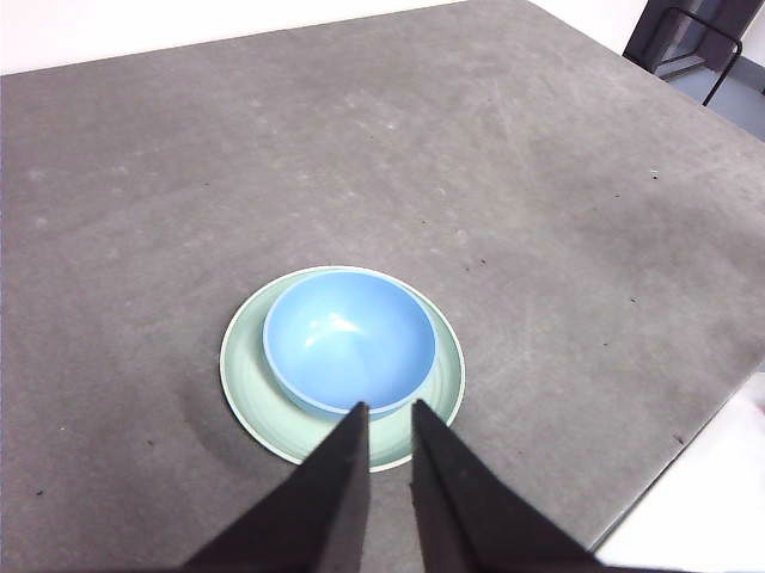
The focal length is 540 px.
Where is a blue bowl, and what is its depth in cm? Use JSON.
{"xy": [349, 339], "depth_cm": 48.9}
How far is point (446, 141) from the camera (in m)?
0.72
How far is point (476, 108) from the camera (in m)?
0.79
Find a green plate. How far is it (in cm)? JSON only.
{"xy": [288, 430], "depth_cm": 41.8}
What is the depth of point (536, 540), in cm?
7.1
